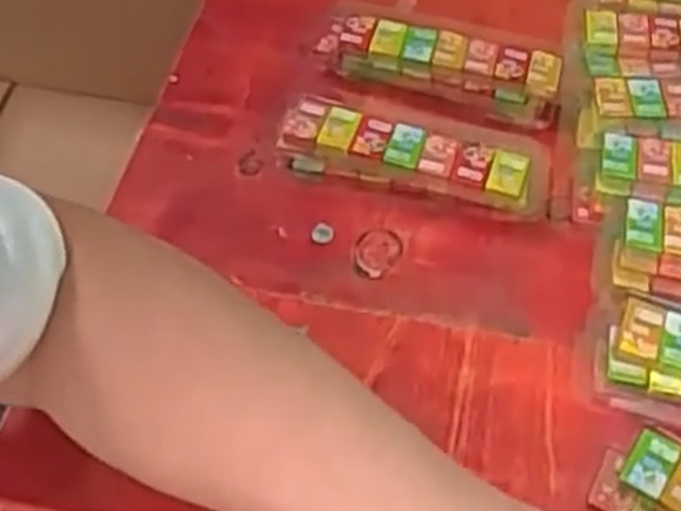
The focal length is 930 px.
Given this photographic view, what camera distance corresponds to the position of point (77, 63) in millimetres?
965

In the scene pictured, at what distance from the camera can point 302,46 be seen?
1.712ft

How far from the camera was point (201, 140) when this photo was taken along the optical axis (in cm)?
48.8

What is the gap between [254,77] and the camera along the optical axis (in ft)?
1.667

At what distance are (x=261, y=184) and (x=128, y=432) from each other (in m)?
0.175

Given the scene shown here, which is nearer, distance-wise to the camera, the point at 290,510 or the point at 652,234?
the point at 290,510

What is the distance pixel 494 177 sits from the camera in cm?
44.0

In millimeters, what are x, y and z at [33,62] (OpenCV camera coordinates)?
(-314, -200, 970)

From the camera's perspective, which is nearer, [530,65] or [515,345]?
[515,345]

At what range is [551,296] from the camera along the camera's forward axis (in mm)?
434

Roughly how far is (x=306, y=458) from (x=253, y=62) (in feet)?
0.909

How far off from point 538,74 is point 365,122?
0.328ft

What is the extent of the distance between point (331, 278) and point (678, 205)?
0.545 feet

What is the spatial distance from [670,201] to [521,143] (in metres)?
0.081

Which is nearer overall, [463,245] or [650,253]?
[650,253]

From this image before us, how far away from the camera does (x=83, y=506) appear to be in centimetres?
38.3

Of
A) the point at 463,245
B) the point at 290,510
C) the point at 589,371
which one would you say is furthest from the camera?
the point at 463,245

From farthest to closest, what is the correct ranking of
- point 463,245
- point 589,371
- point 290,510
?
1. point 463,245
2. point 589,371
3. point 290,510

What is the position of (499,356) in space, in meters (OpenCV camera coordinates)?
(0.072, 0.045, 0.419)

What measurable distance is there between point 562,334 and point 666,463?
0.246 feet

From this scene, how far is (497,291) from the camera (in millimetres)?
443

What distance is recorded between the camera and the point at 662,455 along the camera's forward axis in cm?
37.3

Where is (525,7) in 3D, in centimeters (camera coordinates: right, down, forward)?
(11.6, -15.5, 56.2)
